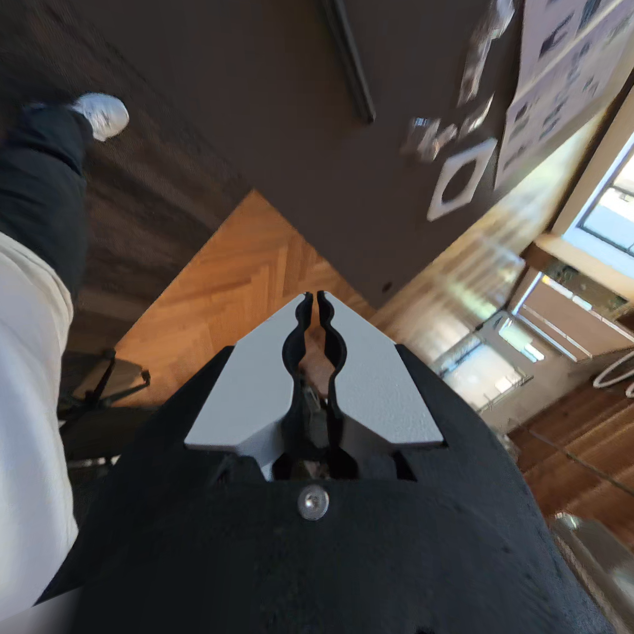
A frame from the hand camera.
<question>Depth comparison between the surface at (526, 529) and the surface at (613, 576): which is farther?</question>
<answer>surface at (613, 576)</answer>
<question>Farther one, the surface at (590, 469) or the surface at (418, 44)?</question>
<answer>surface at (590, 469)</answer>
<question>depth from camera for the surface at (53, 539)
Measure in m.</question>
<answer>0.23</answer>
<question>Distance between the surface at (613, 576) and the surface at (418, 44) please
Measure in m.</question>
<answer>3.14</answer>
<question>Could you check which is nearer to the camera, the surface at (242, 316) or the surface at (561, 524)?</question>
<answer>surface at (242, 316)</answer>
